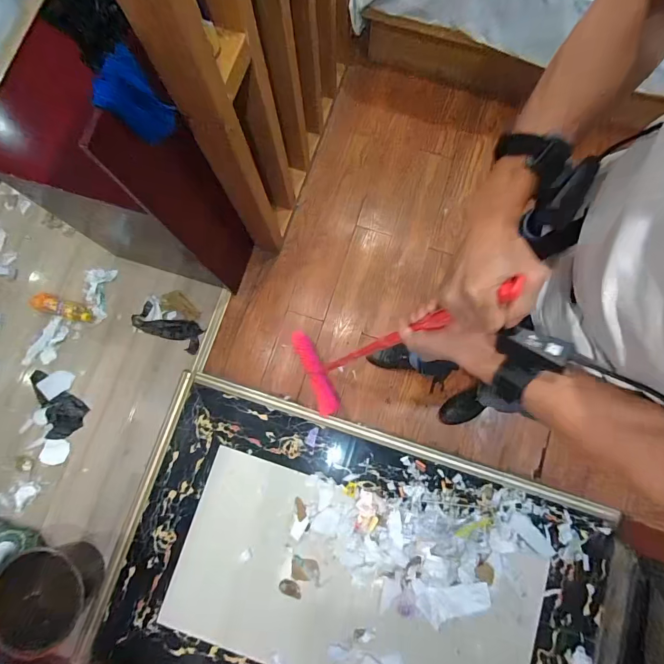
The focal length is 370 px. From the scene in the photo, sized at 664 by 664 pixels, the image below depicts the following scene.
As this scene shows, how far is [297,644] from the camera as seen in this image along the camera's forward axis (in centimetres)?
118.5

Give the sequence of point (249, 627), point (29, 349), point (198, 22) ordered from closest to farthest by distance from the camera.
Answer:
point (198, 22) < point (249, 627) < point (29, 349)

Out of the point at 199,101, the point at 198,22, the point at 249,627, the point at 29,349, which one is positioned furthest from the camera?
the point at 29,349

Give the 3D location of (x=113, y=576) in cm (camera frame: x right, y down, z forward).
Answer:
(-73.6, 82.3, 124.0)

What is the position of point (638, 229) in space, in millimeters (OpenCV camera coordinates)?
(231, -77, 282)

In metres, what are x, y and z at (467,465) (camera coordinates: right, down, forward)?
(0.475, 0.467, 1.302)

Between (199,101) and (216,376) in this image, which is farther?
(216,376)

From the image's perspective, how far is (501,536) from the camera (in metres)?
1.234

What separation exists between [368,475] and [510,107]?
1482 mm

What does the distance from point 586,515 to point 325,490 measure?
2.910 feet

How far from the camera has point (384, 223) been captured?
4.909 ft

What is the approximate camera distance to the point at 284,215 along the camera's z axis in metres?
1.373

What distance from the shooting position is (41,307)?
1.373m

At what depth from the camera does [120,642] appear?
1190 millimetres

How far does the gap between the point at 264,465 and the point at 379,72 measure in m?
1.558

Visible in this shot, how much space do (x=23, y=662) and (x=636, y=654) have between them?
189.4cm

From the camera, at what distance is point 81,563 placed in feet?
3.988

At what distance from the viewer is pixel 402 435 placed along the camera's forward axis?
1.330 m

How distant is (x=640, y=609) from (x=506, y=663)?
0.438 metres

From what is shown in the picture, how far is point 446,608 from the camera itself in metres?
1.194

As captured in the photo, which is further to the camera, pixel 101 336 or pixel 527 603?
pixel 101 336

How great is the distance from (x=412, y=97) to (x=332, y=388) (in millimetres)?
1193

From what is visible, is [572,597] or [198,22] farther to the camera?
[572,597]
